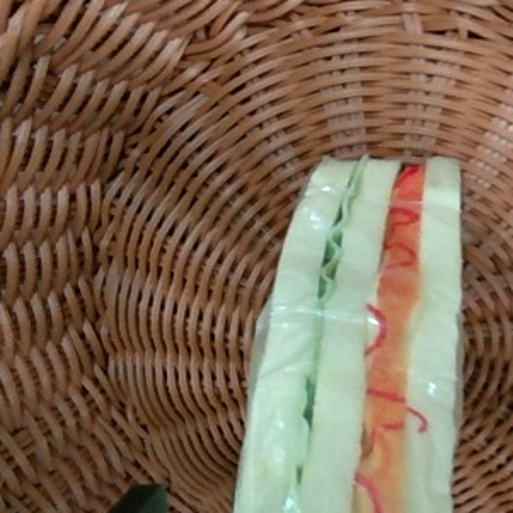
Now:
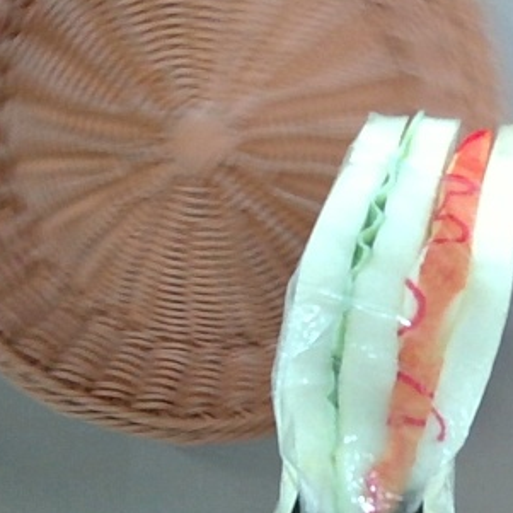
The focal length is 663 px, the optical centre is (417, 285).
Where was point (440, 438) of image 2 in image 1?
moved
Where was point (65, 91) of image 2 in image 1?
[184, 258]
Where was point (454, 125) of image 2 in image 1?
moved
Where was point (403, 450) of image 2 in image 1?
moved
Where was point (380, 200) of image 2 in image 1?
moved
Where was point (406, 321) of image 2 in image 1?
moved
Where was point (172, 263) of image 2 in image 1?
hidden
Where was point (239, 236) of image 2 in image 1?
hidden
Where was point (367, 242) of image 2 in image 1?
moved
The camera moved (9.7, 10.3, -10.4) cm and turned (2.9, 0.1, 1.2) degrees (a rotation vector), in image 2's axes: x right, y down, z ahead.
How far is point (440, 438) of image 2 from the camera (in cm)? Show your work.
Same point in image 1: it moved, so can't triangulate
Depth: about 13.2 cm
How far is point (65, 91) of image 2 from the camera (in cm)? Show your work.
Same point in image 1: (184, 258)
Lens distortion: small
With the camera's turn undone = (184, 258) rotated by (-2.9, -0.1, -1.2) degrees = (183, 296)
Disparity in y = 296 - 91 = 205 px
Pixels from centre = 296 - 285 = 11 px
Depth = (focal length * move down - pixels from centre * move ahead) / disparity = (663 * 10.3 - 11 * (-10.4)) / 205 = (6828.9 - (-114.4)) / 205 = 6943.3 / 205 = 33.9 cm
